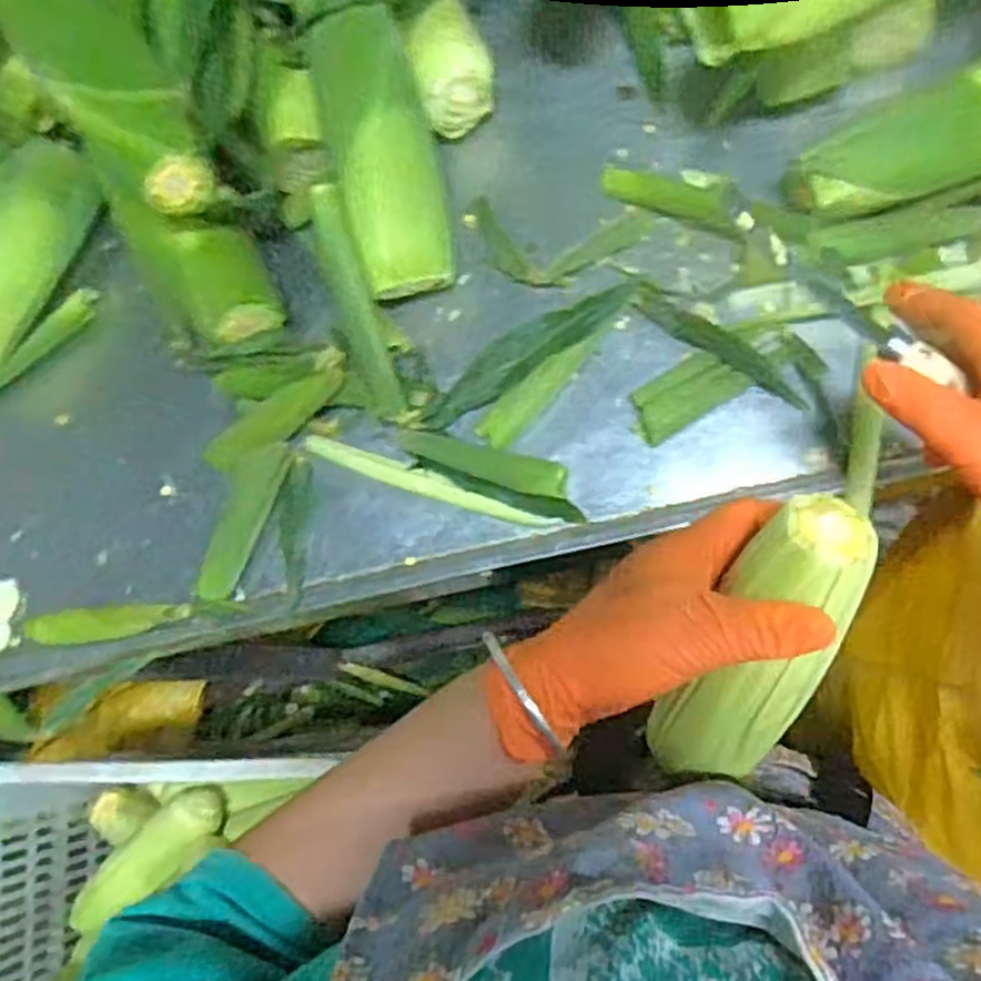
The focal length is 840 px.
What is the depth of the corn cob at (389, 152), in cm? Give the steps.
Edge pixels: (341, 11), (424, 294)
Actual span ≈ 20.0 cm
Span in pixels = sqrt((424 - 341)^2 + (294 - 11)^2) = 295 px
Depth = focal length * actual span / span in pixels = 840 * 20.0 / 295 = 56.9 cm
